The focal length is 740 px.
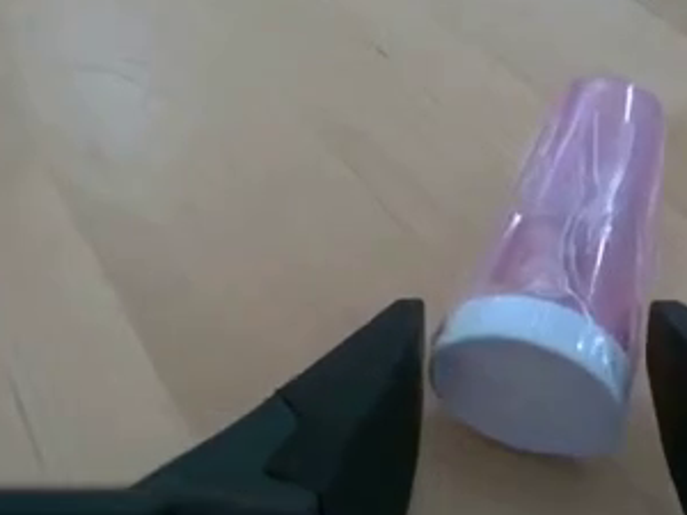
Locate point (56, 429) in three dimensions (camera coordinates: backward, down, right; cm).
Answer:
(-11.9, 2.5, -4.1)

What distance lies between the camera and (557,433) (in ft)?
0.333

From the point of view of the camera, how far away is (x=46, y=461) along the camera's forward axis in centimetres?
11.6

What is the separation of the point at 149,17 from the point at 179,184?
0.186ft

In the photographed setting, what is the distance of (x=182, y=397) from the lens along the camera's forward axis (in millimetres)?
121

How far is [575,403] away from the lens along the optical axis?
9.6cm

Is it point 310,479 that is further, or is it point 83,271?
point 83,271

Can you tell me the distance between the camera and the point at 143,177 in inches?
5.92

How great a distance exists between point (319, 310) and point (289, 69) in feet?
0.213

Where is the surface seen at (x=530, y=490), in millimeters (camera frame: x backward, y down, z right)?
(-107, 34, 27)

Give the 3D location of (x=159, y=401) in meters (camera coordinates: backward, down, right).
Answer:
(-0.121, 0.021, -0.027)

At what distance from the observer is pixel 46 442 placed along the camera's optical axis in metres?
0.118

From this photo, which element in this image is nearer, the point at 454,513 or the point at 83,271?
the point at 454,513

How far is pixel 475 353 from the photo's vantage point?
9.7cm

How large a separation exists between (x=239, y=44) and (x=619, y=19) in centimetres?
9.4

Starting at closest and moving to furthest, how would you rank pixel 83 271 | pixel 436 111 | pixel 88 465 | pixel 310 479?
pixel 310 479 < pixel 88 465 < pixel 83 271 < pixel 436 111

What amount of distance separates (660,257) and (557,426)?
0.048m

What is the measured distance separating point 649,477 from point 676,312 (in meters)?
0.026

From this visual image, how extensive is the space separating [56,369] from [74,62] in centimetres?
7.8

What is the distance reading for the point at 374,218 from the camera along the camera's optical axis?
0.461 ft

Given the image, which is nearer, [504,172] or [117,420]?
[117,420]

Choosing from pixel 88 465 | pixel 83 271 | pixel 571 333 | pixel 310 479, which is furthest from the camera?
pixel 83 271

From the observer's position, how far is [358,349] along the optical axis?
0.289ft
